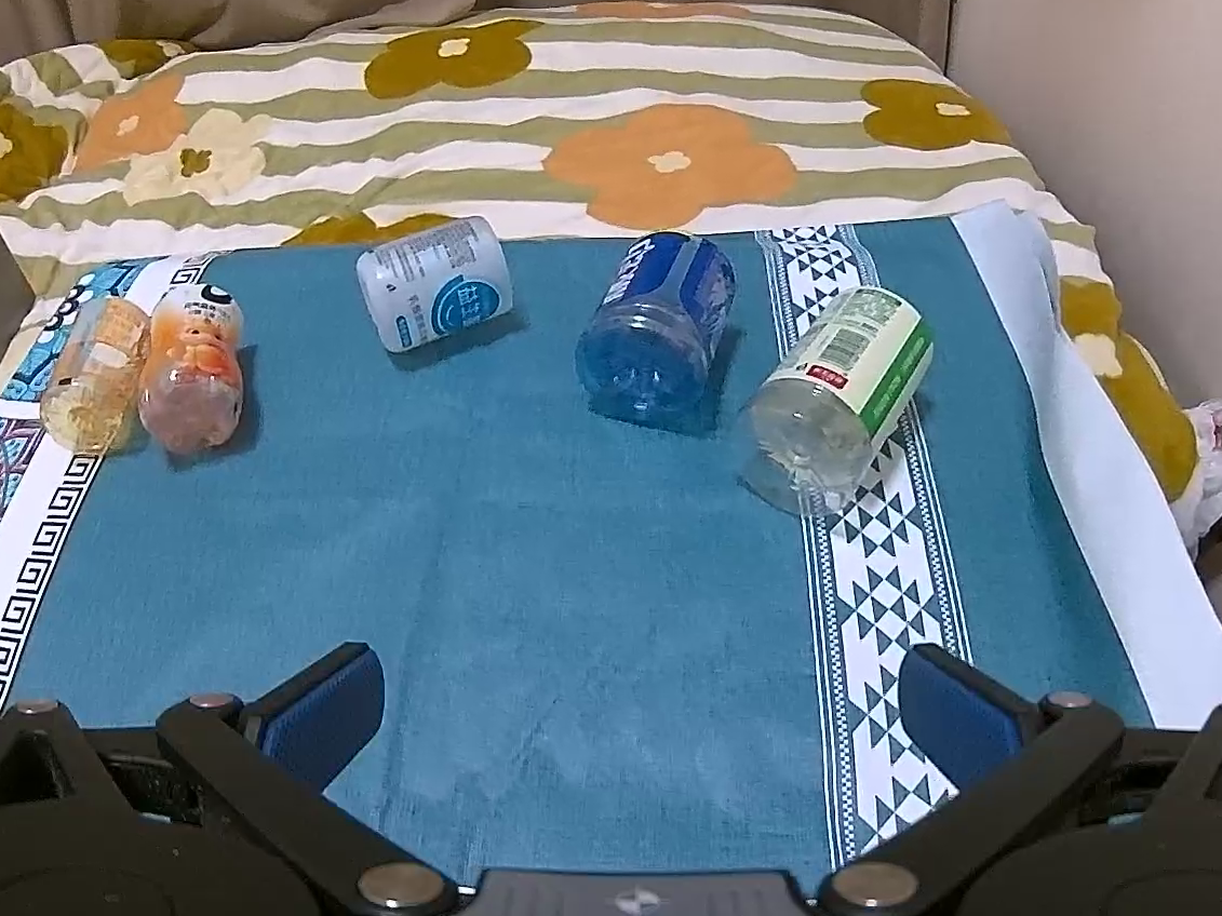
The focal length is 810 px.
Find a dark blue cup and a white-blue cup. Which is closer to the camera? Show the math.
Dark blue cup: pixel (658, 326), depth ≈ 37.2 cm
White-blue cup: pixel (434, 285), depth ≈ 41.8 cm
Compare the depths: 37.2 < 41.8
Closer to the camera: dark blue cup
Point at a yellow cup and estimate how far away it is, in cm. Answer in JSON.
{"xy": [96, 380], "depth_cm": 37.8}
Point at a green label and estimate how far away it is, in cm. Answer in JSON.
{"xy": [840, 396], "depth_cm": 34.2}
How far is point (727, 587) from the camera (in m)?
0.355
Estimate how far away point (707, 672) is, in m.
0.328
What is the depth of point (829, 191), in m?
0.873
